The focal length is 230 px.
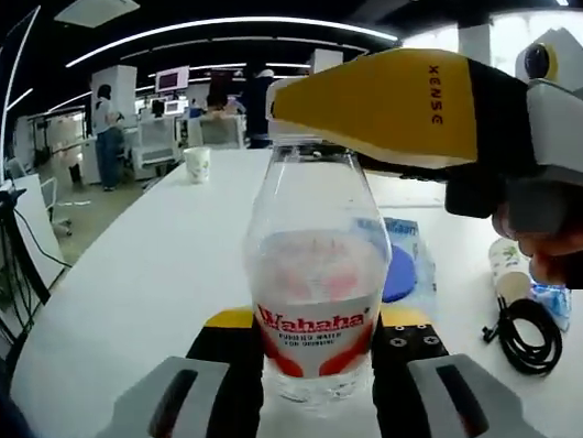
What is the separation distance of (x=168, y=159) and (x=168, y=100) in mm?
1007

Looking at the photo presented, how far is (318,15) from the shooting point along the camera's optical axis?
114.16 inches

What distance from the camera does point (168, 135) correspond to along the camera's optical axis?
7.529ft

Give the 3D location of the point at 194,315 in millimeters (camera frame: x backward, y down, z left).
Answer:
(-200, 94, 96)

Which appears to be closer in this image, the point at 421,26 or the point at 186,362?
the point at 186,362

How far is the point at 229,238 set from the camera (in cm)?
33.1

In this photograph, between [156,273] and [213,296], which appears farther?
[156,273]

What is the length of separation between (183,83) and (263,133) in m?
1.573

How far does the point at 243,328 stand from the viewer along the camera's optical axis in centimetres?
8.6

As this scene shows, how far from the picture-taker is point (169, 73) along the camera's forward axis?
2.444 metres

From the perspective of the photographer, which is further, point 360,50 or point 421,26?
point 360,50

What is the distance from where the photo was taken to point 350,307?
0.074m

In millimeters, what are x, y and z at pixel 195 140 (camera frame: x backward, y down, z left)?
(-2055, -756, 957)

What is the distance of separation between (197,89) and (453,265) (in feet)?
20.051

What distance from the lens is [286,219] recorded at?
7.4 cm

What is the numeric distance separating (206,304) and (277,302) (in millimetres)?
172

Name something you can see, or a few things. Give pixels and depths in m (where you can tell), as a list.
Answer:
- vent panel [98,6]
- big white table [155,267]: 0.256 m

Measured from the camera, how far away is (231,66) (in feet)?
14.795
